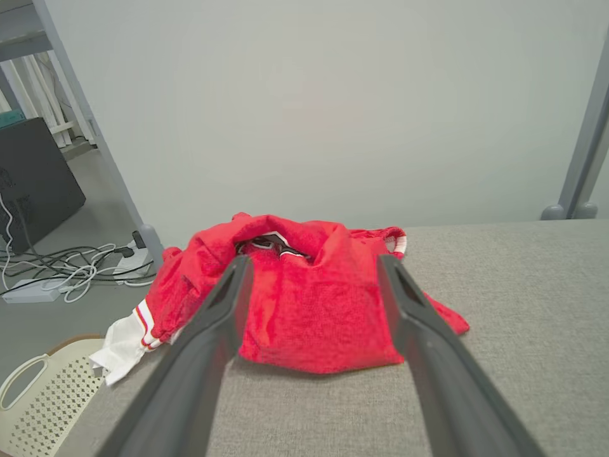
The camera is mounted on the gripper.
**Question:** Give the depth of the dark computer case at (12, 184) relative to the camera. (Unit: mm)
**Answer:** 1278 millimetres

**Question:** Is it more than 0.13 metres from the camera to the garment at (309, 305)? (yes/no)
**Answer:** yes

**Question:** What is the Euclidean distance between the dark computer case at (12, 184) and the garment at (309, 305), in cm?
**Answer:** 159.6 centimetres

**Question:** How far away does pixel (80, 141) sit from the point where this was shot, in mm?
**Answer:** 3153 millimetres

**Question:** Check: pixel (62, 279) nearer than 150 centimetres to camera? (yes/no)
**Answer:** yes

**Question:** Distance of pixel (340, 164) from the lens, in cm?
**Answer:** 65.1 centimetres

